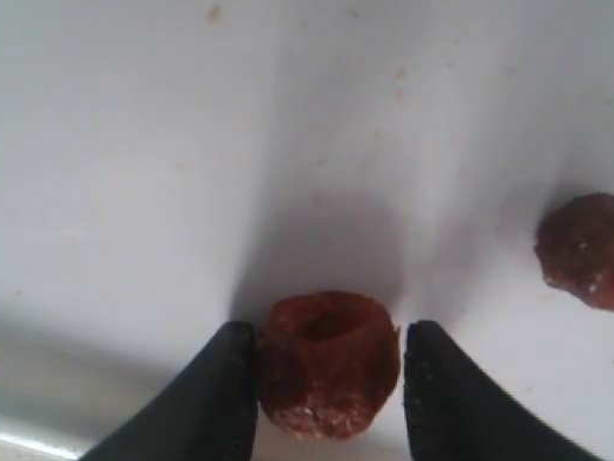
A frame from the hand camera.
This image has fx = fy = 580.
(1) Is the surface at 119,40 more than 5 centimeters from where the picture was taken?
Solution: yes
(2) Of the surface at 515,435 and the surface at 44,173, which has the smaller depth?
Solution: I'd say the surface at 515,435.
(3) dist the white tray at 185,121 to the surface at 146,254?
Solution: Best guess: 2.8 centimeters.
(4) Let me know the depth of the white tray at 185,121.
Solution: It's 11.3 centimeters away.
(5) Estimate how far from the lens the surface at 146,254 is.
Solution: That's 12.0 centimeters.
